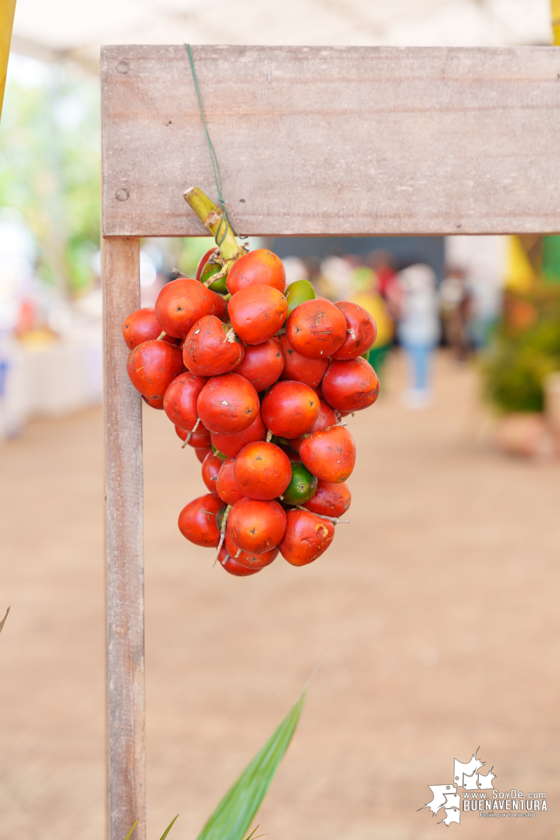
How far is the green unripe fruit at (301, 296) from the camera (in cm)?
160.1
